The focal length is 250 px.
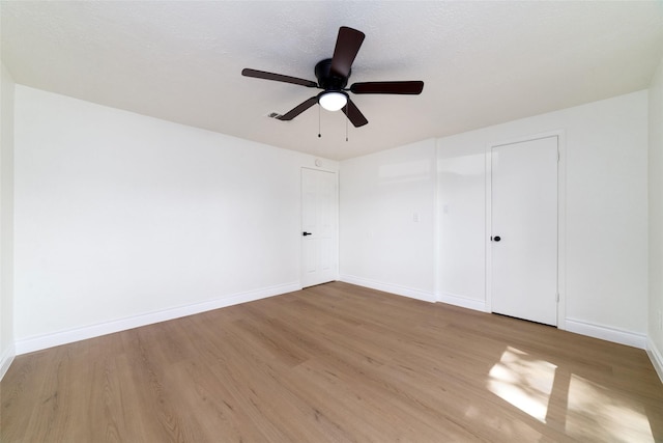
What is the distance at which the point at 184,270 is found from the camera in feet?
10.8

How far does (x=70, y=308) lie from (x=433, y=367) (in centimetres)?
356

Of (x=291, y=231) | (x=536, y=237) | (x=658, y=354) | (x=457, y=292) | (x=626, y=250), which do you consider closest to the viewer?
(x=658, y=354)

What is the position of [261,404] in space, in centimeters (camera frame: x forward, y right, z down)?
(170, -47, 124)

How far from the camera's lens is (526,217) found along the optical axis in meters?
3.04

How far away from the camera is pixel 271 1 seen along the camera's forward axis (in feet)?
4.65

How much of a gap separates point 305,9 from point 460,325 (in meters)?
3.31

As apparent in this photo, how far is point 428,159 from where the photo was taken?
3.82 meters

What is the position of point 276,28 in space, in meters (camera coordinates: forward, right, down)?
(1.61, -0.36, -1.24)

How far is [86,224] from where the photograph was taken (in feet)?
8.67

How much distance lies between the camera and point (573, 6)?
4.75ft

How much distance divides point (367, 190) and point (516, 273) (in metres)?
2.59

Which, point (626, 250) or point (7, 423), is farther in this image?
point (626, 250)

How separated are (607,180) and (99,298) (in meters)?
5.47

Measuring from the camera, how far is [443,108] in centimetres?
275

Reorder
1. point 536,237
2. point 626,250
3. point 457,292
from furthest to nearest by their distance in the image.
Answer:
point 457,292 → point 536,237 → point 626,250

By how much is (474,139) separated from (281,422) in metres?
3.81

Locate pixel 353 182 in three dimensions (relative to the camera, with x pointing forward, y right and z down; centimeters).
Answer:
(495, 44, -78)

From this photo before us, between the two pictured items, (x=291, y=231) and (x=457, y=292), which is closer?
(x=457, y=292)

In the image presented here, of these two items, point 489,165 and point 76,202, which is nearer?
point 76,202

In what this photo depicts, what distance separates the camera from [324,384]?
189 centimetres

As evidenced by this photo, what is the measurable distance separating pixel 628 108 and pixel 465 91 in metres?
1.63

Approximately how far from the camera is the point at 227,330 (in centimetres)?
283
